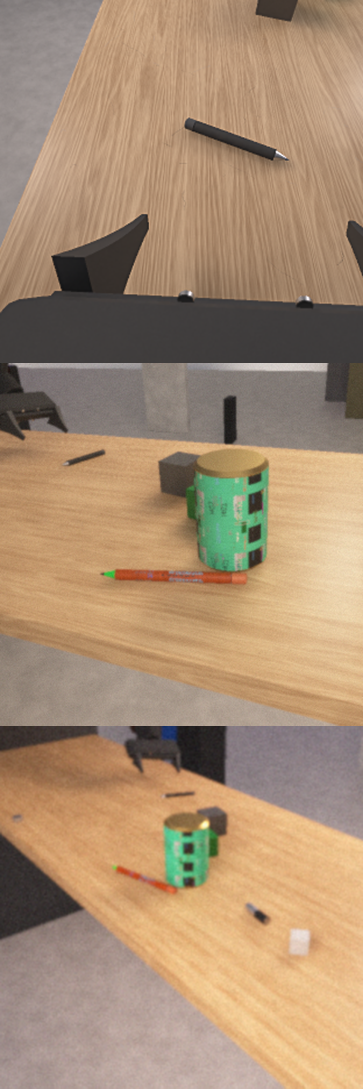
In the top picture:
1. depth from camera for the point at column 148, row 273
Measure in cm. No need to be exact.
16cm
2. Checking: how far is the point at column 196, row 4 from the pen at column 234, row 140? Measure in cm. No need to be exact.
21cm
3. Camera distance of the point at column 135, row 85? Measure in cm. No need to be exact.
22cm
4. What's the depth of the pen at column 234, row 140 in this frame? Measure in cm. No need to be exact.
18cm
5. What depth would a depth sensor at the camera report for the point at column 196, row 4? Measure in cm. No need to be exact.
28cm
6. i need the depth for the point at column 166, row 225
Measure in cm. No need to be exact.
17cm
